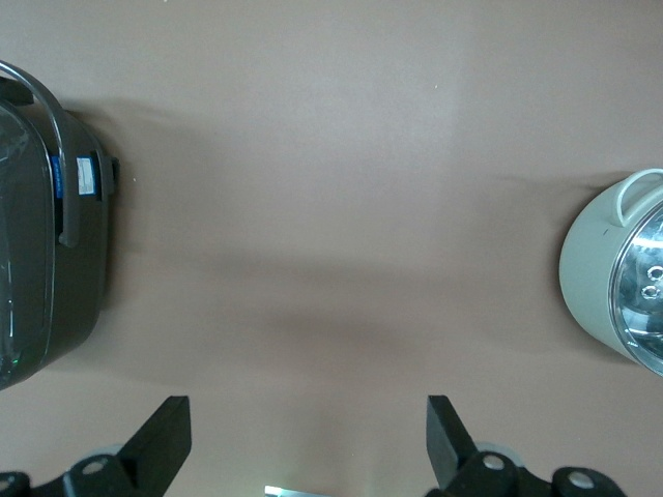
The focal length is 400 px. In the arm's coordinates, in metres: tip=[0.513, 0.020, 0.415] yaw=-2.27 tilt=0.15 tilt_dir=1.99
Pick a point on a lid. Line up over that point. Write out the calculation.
Lid: at (26, 197)
Spot straight below the gripper: (346, 232)
Error right in the picture ≈ -0.332 m
Error up in the picture ≈ 0.071 m
Picture right, in the arm's axes = (cos(yaw), sin(yaw)) = (cos(-2.27), sin(-2.27)) = (-0.644, -0.765)
Picture up, in the arm's axes = (-sin(yaw), cos(yaw)) = (0.765, -0.644)
Move = error right * picture right + error up * picture up = -0.332 * (-0.644, -0.765) + 0.071 * (0.765, -0.644) = (0.268, 0.208) m
Goal = tip + move = (0.513, 0.020) + (0.268, 0.208) = (0.781, 0.228) m
Length of the move = sqrt(0.268^2 + 0.208^2) = 0.339 m
Lined up already (within 0.02 m)? 0.339 >= 0.02, so no
